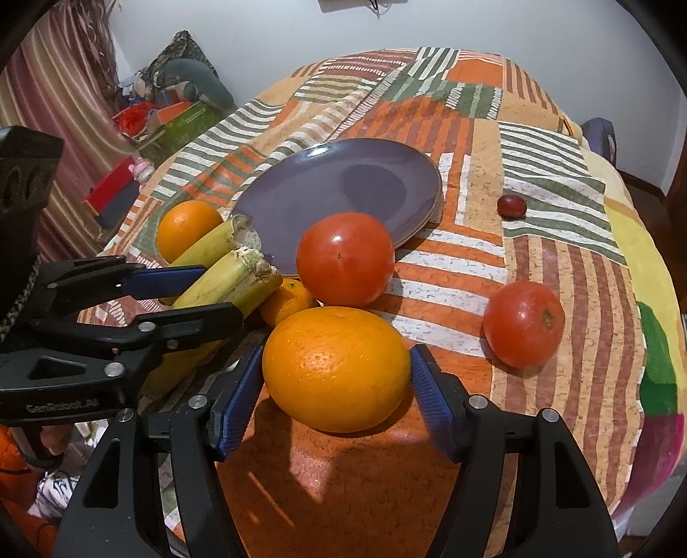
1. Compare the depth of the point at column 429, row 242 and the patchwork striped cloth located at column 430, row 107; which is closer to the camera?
point at column 429, row 242
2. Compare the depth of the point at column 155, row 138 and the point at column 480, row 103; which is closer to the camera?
point at column 480, row 103
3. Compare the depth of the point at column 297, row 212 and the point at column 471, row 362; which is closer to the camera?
point at column 471, row 362
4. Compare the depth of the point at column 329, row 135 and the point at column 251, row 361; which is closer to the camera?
point at column 251, row 361
